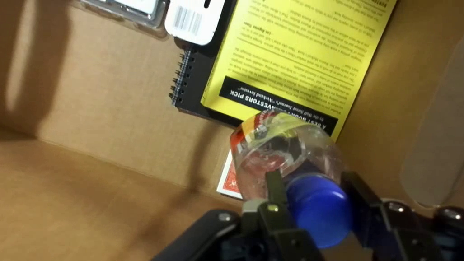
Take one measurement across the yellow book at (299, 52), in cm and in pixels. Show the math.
True span ≈ 13.8 cm
Endpoints: (228, 27), (363, 76)
Span in the image = √((363 − 228)² + (76 − 27)²) = 144 px
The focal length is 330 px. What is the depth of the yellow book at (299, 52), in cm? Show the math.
Depth = focal length × true span ÷ span in the image = 330 × 13.8 ÷ 144 = 31.6 cm
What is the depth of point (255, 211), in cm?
13.2
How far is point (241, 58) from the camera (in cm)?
30.8
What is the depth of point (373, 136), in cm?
27.6
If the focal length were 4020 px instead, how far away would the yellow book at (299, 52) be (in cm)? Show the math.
Depth = focal length × true span ÷ span in the image = 4020 × 13.8 ÷ 144 = 385.2 cm
